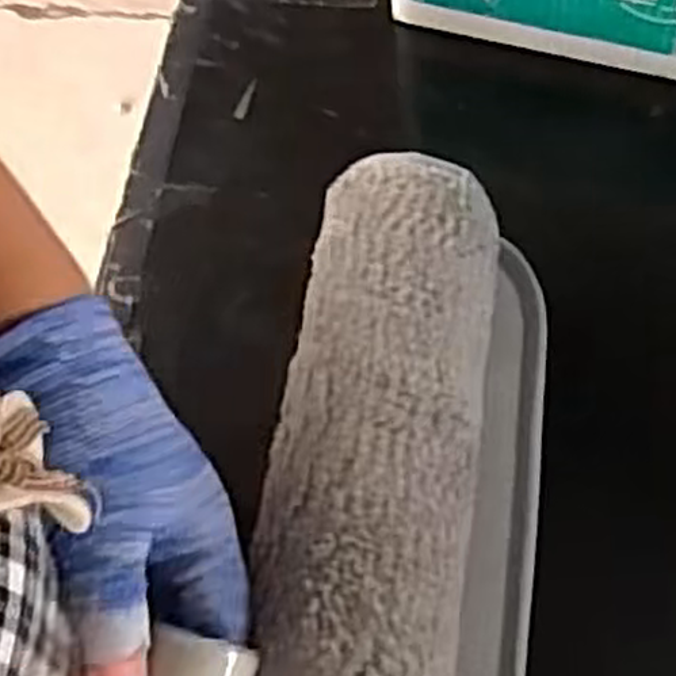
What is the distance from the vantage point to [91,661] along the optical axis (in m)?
0.345

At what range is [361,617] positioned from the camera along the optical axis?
0.369 m

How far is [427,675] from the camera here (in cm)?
37.3

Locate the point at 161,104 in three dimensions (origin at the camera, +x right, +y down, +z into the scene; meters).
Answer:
(-0.097, -0.135, 0.571)

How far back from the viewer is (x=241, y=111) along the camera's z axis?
559 mm

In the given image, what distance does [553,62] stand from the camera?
1.791ft

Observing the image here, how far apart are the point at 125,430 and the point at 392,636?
0.393 ft

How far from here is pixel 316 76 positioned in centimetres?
56.0

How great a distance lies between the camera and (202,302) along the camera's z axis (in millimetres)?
518

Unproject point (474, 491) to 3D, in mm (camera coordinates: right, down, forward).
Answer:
(60, 64, 420)

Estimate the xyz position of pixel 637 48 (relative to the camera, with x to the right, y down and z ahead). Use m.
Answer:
(0.167, -0.162, 0.511)

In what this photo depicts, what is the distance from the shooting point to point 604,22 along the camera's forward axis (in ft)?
1.638

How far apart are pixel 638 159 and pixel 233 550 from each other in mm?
352

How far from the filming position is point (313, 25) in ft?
1.895

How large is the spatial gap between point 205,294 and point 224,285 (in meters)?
0.010

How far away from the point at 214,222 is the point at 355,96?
10.6 cm
